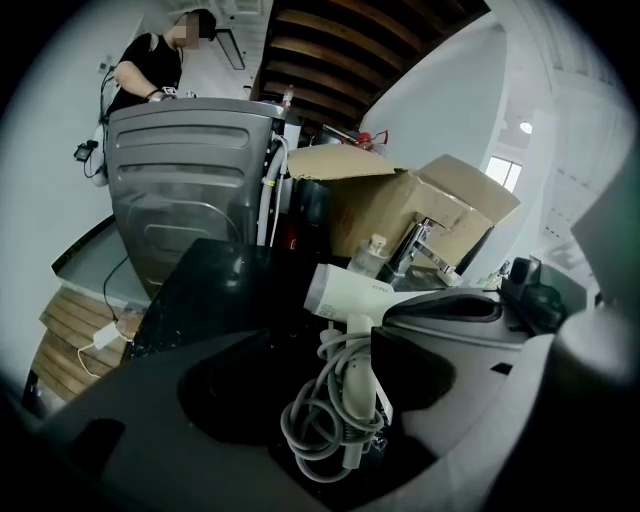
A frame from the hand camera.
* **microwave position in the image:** Not in this picture.
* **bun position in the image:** Not in view.
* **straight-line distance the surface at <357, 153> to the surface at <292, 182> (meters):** 0.849
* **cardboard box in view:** Yes.
